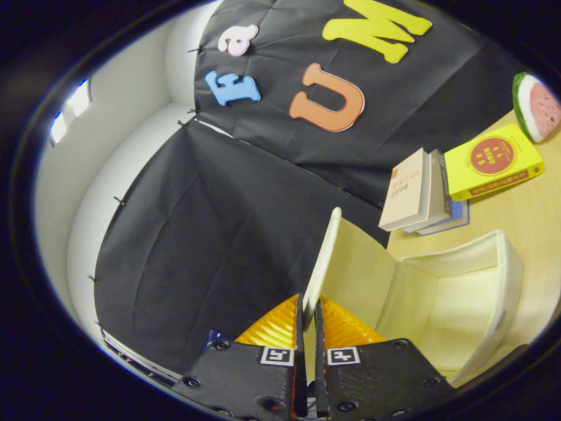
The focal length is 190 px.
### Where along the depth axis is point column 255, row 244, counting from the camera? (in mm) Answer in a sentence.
From the lens, point column 255, row 244 is about 978 millimetres away.

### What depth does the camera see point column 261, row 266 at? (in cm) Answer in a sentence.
From the lens, point column 261, row 266 is about 94.6 centimetres away.

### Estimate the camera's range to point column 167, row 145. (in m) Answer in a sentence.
Point column 167, row 145 is at a depth of 1.171 metres.

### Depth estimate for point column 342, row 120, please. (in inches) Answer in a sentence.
Point column 342, row 120 lies at roughly 28.0 inches from the camera.

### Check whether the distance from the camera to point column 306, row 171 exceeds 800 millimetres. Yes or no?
yes

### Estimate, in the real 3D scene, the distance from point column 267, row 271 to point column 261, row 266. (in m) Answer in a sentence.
Going straight from point column 267, row 271 to point column 261, row 266 covers 0.041 metres.

